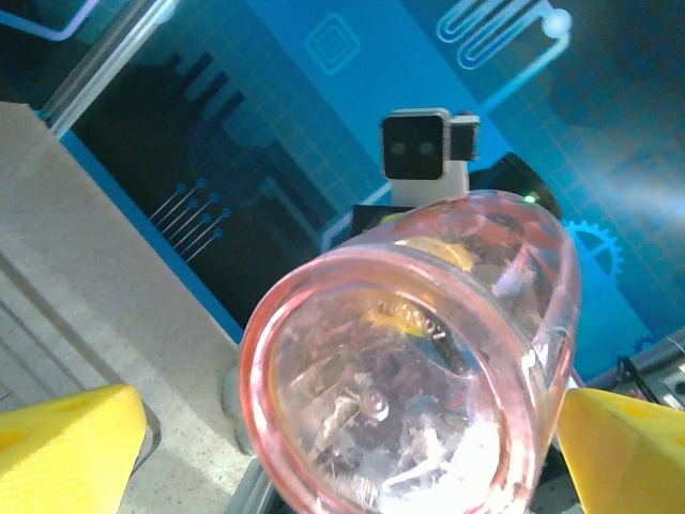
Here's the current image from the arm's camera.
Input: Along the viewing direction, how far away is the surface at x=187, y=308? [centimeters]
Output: The surface at x=187, y=308 sits about 73cm away.
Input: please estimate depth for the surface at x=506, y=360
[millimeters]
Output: Roughly 81mm.
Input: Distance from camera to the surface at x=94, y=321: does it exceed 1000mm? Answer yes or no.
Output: No.
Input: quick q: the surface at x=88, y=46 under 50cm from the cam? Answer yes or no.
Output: No.
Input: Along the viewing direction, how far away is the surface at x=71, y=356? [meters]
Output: The camera is 0.50m from the surface at x=71, y=356.
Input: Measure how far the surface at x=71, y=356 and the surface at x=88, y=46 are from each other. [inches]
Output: Estimated: 21in.
